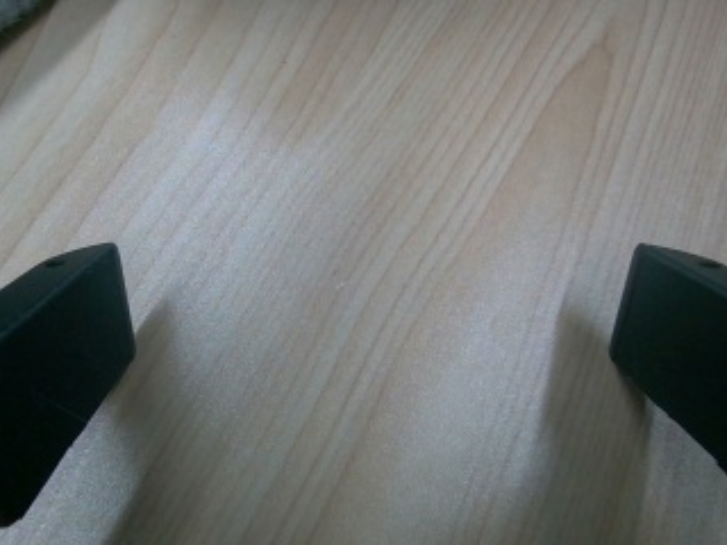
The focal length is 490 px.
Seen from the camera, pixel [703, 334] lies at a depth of 7.0 centimetres.
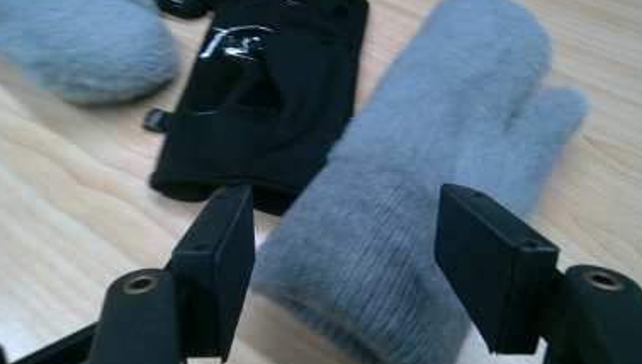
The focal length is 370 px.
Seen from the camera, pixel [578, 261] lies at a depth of 16.9 centimetres.
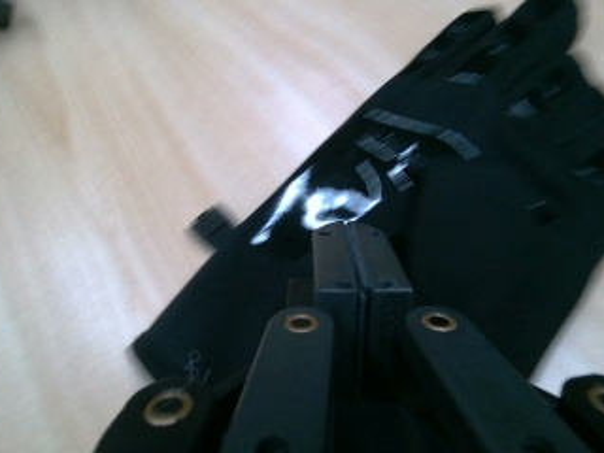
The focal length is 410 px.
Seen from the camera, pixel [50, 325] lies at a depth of 13.2 centimetres.
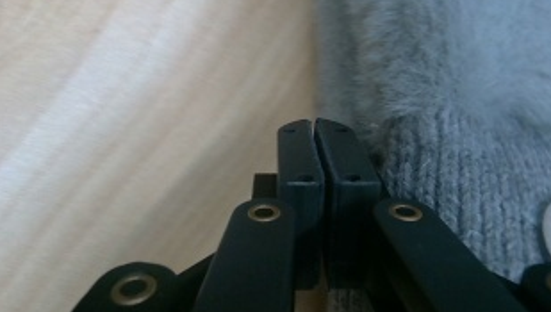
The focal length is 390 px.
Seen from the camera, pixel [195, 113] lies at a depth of 13.6 centimetres.
